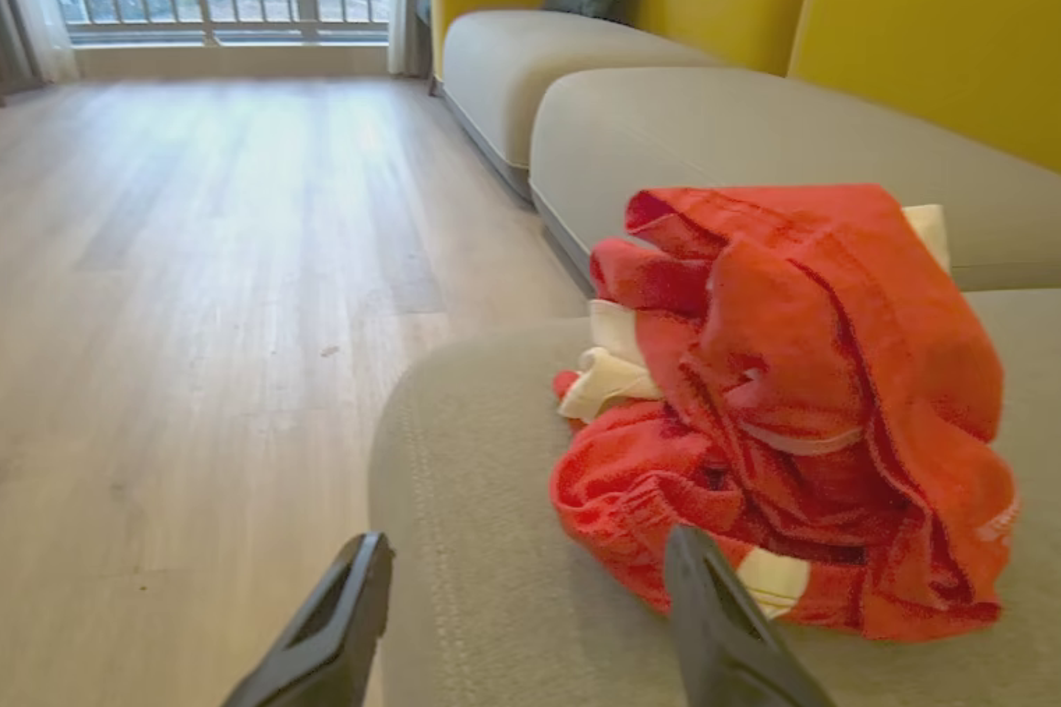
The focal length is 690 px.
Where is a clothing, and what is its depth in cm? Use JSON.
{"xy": [788, 413], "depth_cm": 23.8}
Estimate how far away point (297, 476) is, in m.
0.917
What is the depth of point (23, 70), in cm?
282.9
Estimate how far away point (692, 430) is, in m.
0.276
